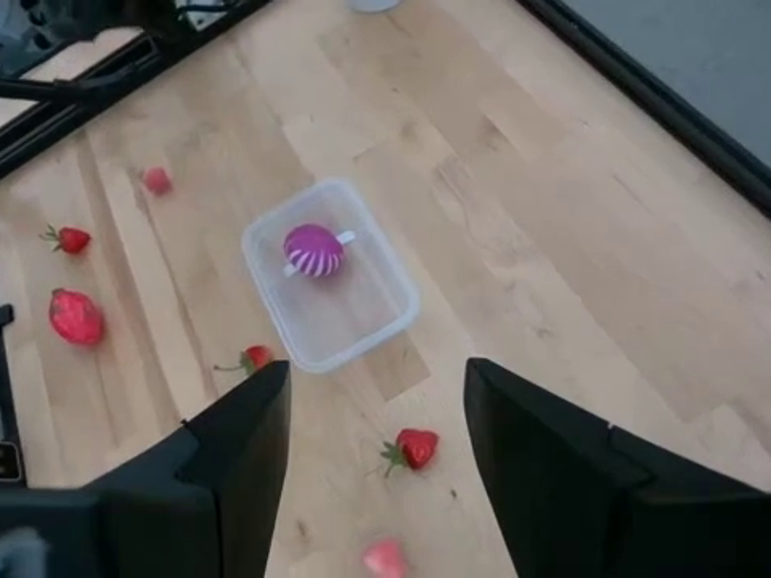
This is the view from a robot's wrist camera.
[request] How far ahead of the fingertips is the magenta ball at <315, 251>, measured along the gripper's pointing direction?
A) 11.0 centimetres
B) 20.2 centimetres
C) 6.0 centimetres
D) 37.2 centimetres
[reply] D
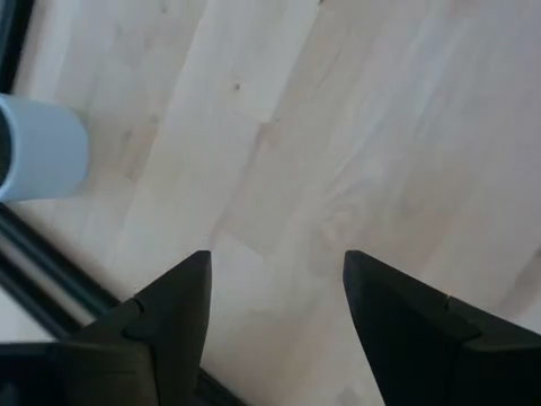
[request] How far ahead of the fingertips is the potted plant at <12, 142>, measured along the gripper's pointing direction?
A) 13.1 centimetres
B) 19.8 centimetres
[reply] B
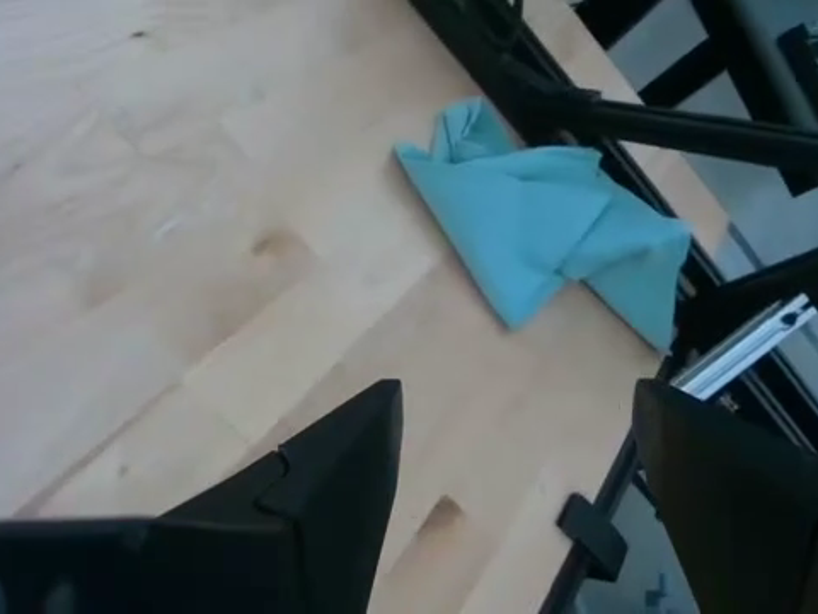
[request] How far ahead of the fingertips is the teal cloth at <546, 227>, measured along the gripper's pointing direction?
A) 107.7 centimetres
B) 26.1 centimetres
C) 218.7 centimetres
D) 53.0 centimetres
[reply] B
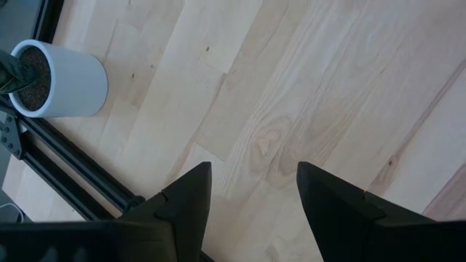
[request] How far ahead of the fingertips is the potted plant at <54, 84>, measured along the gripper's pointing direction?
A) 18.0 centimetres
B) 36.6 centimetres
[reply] A
